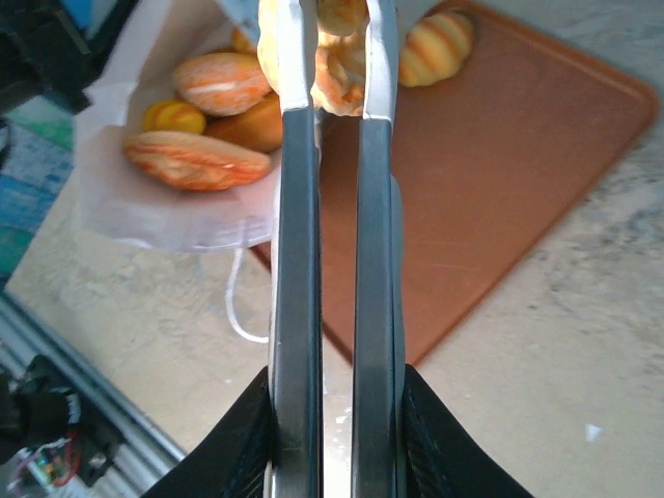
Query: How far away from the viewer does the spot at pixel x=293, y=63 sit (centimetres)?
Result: 10.0 centimetres
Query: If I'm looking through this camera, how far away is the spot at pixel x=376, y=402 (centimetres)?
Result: 8.0 centimetres
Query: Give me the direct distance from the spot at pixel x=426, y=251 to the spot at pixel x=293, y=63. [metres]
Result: 0.330 metres
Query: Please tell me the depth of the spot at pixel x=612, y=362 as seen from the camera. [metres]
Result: 0.334 metres
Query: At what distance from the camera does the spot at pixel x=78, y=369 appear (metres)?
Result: 0.540 metres
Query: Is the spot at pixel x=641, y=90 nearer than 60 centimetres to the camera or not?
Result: Yes
